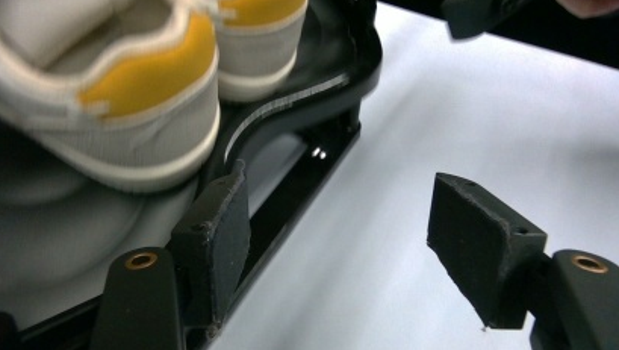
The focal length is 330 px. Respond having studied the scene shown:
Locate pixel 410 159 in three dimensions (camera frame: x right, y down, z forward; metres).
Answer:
(0.090, -0.014, 0.291)

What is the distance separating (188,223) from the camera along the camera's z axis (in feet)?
0.24

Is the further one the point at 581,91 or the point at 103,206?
the point at 581,91

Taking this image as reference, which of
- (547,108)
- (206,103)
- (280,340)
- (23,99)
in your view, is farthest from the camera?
(547,108)

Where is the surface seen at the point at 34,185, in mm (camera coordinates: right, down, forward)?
(-105, 4, 125)

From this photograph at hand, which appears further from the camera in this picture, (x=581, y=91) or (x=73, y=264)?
(x=581, y=91)

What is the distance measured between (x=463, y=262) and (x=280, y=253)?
170 mm

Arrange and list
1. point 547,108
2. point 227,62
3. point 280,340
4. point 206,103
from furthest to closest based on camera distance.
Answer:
1. point 547,108
2. point 280,340
3. point 227,62
4. point 206,103

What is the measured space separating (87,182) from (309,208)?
0.16m

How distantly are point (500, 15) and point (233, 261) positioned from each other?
170mm

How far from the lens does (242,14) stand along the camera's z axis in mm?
128

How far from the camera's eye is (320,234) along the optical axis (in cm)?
24.9

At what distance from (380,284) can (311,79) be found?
0.472 ft

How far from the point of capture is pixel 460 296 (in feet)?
0.73

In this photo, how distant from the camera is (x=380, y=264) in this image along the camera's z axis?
0.770 ft

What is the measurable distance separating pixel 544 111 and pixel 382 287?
259mm

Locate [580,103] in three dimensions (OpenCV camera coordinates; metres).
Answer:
(0.282, -0.074, 0.337)

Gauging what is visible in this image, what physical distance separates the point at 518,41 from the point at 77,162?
1.557ft

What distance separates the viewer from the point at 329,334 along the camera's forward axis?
0.21 metres

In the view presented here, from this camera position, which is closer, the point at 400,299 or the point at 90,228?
the point at 90,228

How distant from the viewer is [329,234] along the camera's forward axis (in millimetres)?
249

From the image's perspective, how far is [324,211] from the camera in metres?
0.26

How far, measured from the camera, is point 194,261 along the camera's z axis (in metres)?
0.07
